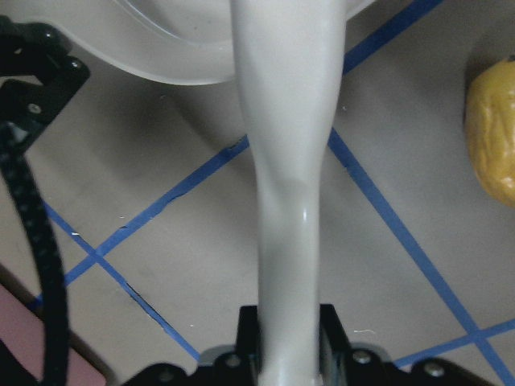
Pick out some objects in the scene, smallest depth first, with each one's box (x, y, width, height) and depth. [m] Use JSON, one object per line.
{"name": "yellow fruit", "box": [465, 59, 50, 148], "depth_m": 0.185}
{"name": "pink box", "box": [0, 285, 106, 101], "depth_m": 0.361}

